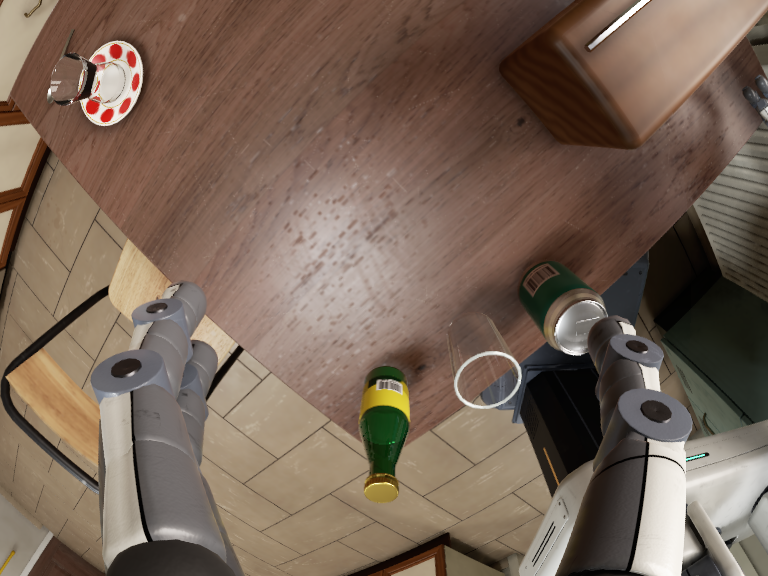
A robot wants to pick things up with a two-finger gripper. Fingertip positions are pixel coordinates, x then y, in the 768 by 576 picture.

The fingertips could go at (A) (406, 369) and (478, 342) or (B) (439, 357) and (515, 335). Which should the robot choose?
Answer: B

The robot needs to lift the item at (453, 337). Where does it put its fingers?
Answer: [[442, 379], [522, 349]]

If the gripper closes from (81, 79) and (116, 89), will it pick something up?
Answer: Yes

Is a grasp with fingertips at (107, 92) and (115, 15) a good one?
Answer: No

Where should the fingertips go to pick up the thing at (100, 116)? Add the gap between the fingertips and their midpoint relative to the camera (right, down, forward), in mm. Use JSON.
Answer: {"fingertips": [[80, 118], [103, 41]], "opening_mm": 87, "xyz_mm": [-311, -221, 292]}

